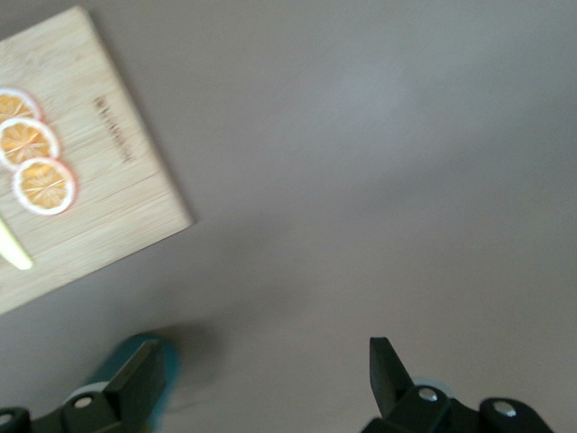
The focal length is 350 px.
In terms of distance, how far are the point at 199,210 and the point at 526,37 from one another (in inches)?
15.65

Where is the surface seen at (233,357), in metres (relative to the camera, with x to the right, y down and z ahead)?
(-0.066, 0.161, 0.401)

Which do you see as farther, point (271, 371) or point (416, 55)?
point (271, 371)

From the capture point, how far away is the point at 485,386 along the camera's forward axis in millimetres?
418

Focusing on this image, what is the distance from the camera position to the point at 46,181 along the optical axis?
1.132 ft

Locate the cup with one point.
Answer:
(168, 353)

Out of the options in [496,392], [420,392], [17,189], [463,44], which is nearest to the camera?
[420,392]

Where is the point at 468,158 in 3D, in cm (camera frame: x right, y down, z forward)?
(19.7, -6.6, 38.4)

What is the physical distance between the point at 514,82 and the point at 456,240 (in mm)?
182

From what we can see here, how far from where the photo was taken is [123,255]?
0.364m

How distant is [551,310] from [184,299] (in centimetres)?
43.0

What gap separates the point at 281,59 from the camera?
0.363m

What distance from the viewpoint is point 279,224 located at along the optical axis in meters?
0.385

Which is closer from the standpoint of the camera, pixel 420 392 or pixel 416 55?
pixel 420 392

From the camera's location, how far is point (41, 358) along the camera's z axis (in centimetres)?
38.9

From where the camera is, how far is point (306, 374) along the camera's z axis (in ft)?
1.335

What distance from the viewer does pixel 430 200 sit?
15.28 inches

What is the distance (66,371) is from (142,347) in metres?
0.341
